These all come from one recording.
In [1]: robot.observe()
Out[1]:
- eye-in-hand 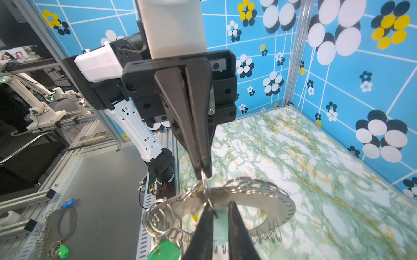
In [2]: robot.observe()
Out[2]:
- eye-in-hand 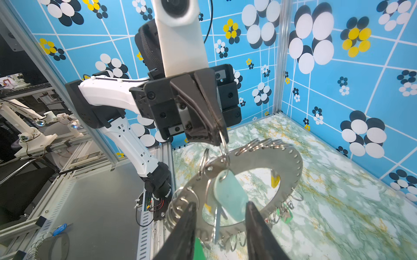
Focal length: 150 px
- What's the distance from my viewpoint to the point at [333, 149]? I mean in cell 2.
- 0.661 metres.
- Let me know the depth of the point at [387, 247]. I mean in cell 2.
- 0.383 metres.
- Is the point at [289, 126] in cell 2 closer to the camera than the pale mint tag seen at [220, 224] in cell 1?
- No.
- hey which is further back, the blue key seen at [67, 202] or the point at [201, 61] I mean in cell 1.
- The blue key seen at [67, 202].
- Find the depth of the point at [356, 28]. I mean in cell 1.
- 0.527 metres.
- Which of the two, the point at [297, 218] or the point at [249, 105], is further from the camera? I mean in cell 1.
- The point at [249, 105].
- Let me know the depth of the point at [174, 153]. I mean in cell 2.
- 0.782 metres.
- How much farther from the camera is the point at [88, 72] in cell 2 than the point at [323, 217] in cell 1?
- 0.142 metres.
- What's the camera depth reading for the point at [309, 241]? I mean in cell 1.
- 0.412 metres.
